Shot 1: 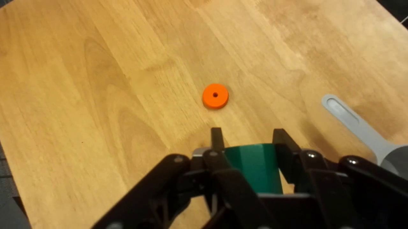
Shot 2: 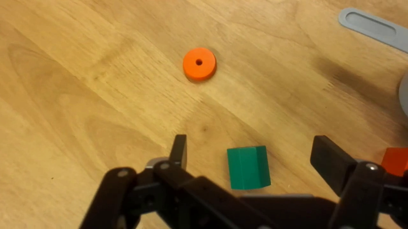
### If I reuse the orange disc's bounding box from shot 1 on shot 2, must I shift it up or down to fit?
up

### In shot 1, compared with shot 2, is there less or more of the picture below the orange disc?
less

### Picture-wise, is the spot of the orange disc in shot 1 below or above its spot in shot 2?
below

